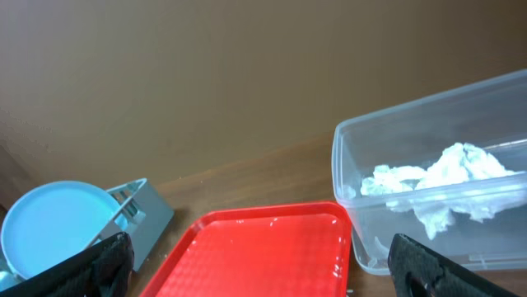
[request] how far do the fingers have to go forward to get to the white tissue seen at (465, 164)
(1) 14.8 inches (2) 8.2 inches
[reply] (2)
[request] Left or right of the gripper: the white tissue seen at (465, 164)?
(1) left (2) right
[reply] (2)
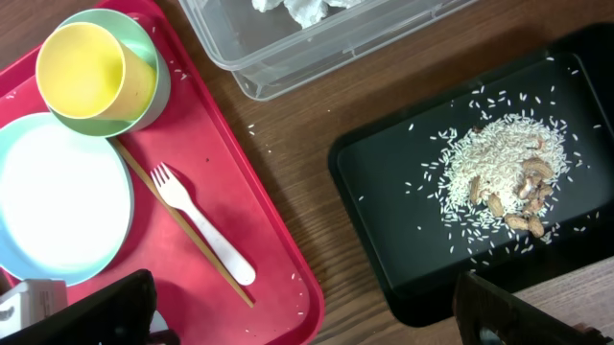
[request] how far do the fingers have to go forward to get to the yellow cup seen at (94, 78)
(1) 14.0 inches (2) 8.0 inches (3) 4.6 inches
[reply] (2)
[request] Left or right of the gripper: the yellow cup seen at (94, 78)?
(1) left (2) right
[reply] (1)
